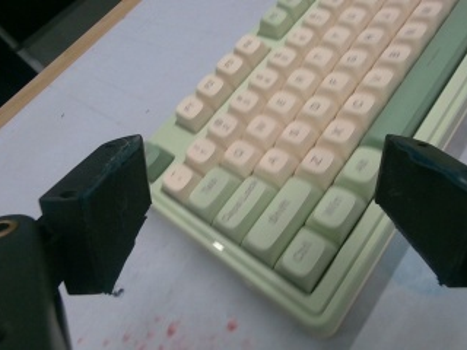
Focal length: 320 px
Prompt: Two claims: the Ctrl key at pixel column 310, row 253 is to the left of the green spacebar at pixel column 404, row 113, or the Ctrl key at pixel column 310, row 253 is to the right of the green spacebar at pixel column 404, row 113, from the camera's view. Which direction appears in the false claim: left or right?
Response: Right.

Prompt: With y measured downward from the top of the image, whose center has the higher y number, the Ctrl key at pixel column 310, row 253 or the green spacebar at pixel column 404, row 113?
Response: The Ctrl key.

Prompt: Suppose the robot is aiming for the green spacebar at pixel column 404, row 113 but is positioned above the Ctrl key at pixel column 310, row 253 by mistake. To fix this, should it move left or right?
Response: Right.

